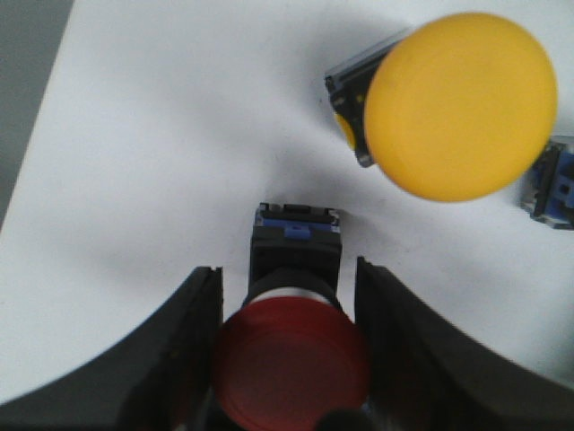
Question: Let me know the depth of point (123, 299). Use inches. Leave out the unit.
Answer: 7.3

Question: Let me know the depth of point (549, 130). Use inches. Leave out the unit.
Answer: 3.6

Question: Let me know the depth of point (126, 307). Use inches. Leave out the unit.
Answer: 7.3

